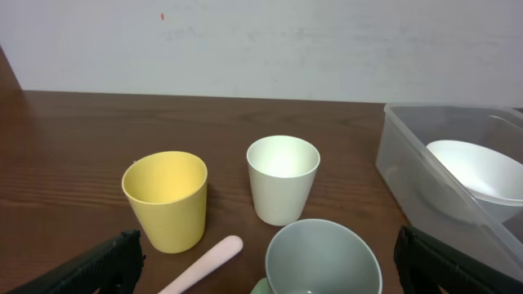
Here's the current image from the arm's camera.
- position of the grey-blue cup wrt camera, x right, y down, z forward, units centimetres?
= (4.7, 9.3, 21.9)
